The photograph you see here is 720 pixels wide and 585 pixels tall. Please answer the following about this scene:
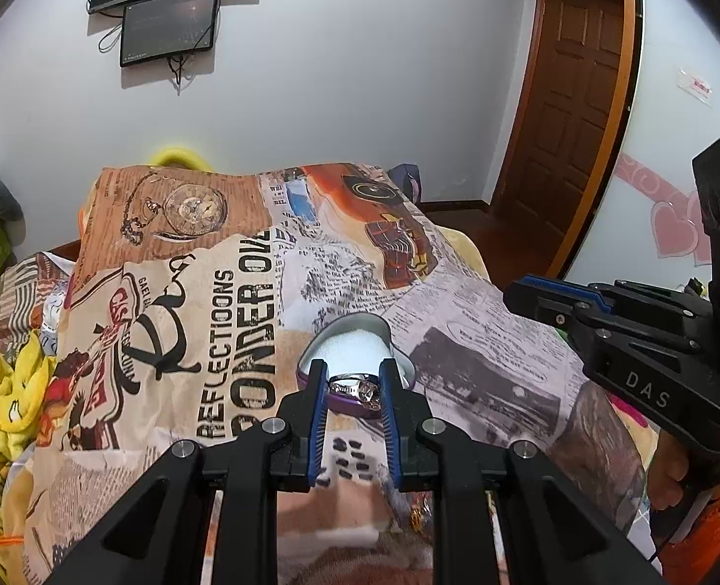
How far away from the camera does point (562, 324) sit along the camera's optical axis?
0.12m

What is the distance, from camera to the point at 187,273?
308 millimetres

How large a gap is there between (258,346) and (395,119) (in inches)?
60.83

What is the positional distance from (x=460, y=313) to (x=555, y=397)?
15.2 cm

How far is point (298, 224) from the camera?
1.720ft

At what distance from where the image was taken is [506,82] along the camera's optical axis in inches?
59.36

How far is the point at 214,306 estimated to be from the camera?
298 millimetres

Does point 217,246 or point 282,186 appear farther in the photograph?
point 282,186

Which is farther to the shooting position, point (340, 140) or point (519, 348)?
point (340, 140)

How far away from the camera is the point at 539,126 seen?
1.49 meters

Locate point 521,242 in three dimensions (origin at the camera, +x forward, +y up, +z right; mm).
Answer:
(1883, 354, 1133)

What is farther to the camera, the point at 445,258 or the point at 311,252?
the point at 445,258

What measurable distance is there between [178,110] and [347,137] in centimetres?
83.6

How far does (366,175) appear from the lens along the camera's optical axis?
74.9cm

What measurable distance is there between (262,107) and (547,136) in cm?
168.1

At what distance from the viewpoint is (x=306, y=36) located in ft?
3.10

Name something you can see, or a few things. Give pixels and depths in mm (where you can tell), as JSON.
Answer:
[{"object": "silver ring", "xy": [349, 387]}, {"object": "brown door", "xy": [580, 109], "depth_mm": 1172}, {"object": "newspaper-print bedspread", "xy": [237, 291], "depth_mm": 320}]

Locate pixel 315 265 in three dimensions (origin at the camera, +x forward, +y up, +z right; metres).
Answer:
(0.365, 0.033, -0.054)
